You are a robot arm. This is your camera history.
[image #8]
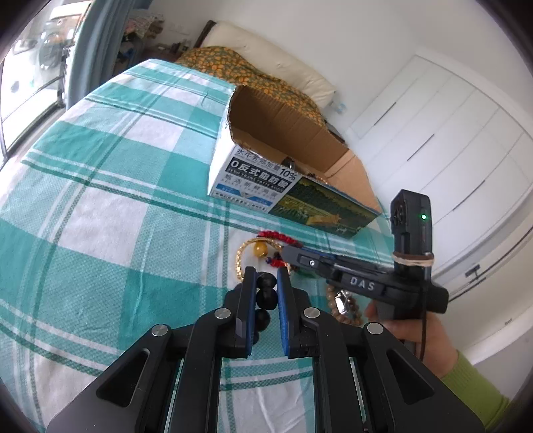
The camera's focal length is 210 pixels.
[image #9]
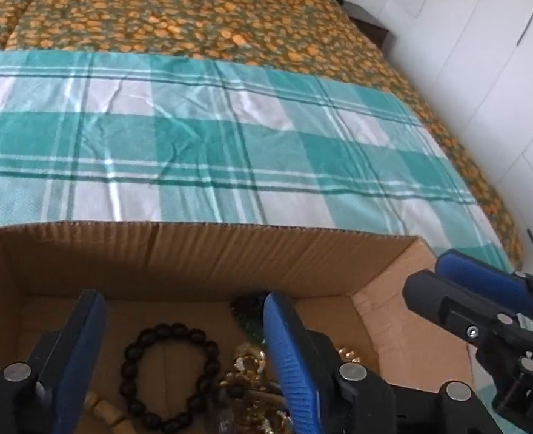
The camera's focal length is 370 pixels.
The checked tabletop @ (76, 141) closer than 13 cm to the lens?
no
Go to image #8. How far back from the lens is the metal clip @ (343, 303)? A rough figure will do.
approximately 24 cm
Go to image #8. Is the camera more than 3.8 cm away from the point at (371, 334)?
yes
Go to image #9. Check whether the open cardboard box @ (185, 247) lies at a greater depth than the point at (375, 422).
yes
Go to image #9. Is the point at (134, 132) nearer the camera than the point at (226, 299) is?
no
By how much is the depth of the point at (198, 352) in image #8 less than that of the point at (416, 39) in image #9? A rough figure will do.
217 cm
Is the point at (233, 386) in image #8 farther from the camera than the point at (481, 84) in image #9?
no
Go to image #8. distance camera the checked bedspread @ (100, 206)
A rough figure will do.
approximately 15 cm
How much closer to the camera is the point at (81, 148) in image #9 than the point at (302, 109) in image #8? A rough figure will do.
165 cm
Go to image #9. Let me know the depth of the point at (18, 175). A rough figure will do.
approximately 28 cm
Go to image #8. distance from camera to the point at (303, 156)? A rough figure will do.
approximately 44 cm
